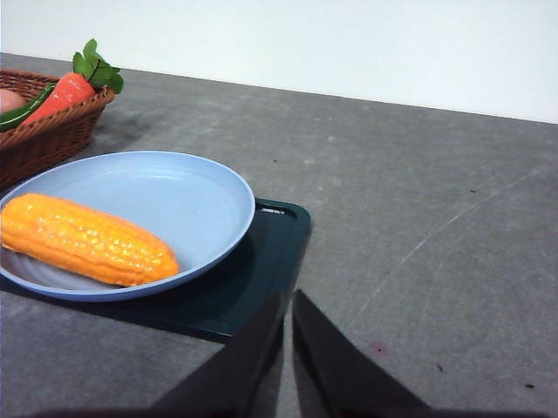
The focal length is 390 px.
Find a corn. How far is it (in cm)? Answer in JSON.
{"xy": [88, 239], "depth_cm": 25.7}
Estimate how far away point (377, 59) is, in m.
0.65
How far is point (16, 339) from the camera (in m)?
0.24
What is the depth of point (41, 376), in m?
0.22
